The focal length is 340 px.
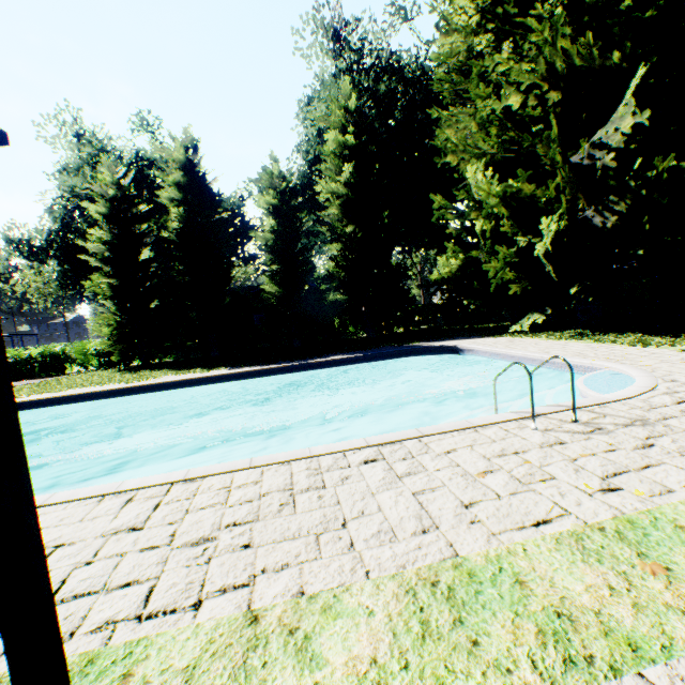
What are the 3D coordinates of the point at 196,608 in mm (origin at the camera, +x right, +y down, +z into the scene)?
(-1031, 1878, 2418)

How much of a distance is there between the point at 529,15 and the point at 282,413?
20.5 meters

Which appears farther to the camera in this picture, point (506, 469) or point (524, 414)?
point (524, 414)

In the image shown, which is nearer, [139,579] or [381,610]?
[381,610]

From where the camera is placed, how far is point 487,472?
3.84 m

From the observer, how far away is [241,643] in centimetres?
212

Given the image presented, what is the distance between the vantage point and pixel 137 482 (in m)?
4.52

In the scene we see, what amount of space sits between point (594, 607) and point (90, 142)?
1634 inches

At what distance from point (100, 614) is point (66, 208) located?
3630 cm

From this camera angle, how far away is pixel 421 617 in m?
2.16

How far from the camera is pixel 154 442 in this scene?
13844 millimetres

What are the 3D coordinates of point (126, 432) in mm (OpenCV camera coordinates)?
(-8584, 3600, 13633)

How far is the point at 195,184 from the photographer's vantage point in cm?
2012

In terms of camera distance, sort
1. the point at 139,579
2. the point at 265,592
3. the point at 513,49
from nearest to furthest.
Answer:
the point at 265,592, the point at 139,579, the point at 513,49

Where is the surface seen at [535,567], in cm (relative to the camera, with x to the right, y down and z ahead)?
(138, 161, 245)

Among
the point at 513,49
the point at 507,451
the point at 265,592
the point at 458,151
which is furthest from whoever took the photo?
the point at 458,151

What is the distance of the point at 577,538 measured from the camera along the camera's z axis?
8.82ft

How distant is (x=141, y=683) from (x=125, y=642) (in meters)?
0.38

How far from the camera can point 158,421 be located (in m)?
13.8

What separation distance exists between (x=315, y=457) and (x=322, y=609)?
2.49 m

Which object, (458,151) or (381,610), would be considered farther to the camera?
(458,151)

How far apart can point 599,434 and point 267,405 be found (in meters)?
12.1

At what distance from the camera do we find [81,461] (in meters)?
13.4
